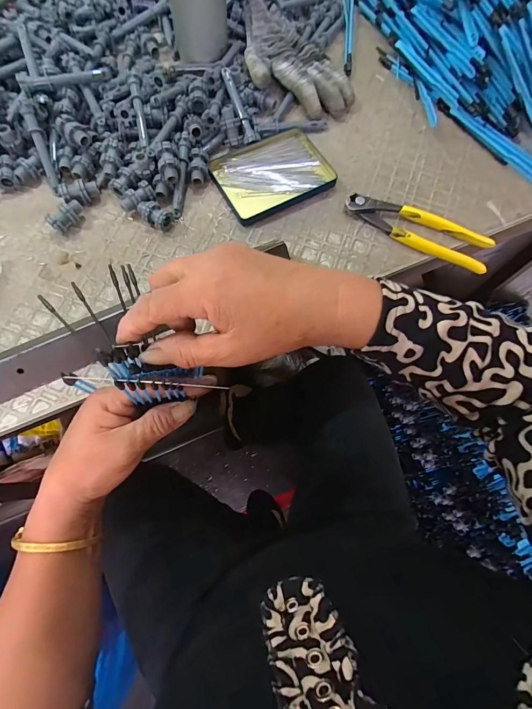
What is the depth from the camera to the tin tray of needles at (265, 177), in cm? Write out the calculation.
Edges: (222, 195), (319, 151)
Actual size across the view ≈ 12.7 cm
Size in the image = √((319 - 222)² + (195 - 151)²) = 107 px
Focal length ≈ 350 px
Distance from the camera = focal length · actual size / size in the image = 350 · 12.7 / 107 = 41.5 cm
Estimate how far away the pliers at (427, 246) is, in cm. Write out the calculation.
Edges: (350, 195), (490, 248)
Actual size across the view ≈ 16.8 cm
Size in the image = √((490 - 350)² + (248 - 195)²) = 150 px
Distance from the camera = focal length · actual size / size in the image = 350 · 16.8 / 150 = 39.2 cm
